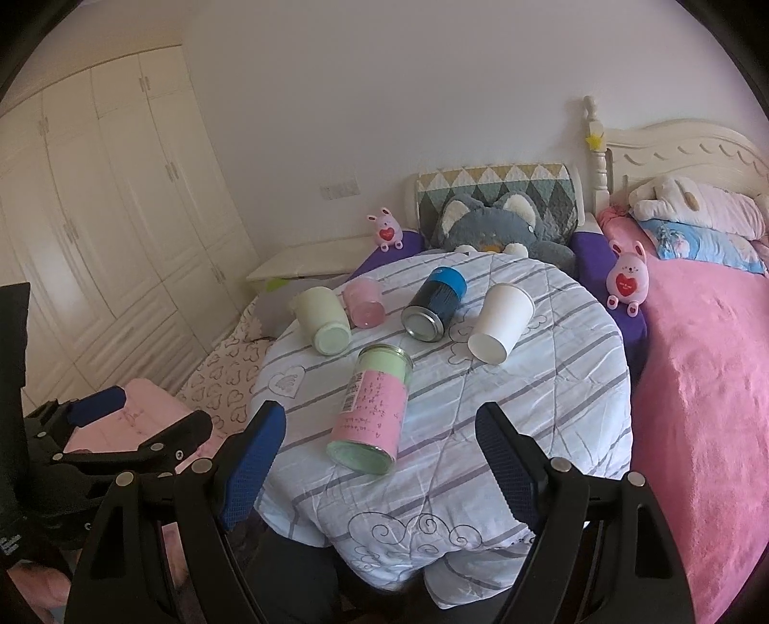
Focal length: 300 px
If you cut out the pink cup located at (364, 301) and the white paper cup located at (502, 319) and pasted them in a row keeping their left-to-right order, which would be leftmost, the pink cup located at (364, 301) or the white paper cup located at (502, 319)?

the pink cup

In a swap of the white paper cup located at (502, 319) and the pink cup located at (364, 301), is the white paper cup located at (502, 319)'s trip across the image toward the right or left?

left

